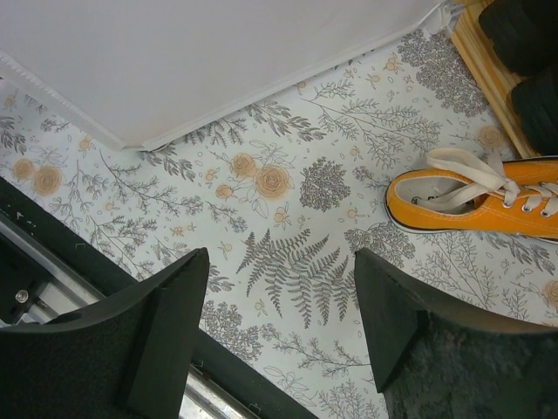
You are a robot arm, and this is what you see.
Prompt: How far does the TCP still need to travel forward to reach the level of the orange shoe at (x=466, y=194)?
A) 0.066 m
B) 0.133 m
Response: B) 0.133 m

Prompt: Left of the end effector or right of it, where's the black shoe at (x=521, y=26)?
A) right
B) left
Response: A) right

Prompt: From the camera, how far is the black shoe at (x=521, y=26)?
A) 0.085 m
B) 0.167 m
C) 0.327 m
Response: C) 0.327 m

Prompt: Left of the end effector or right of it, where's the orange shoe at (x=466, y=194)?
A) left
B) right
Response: B) right

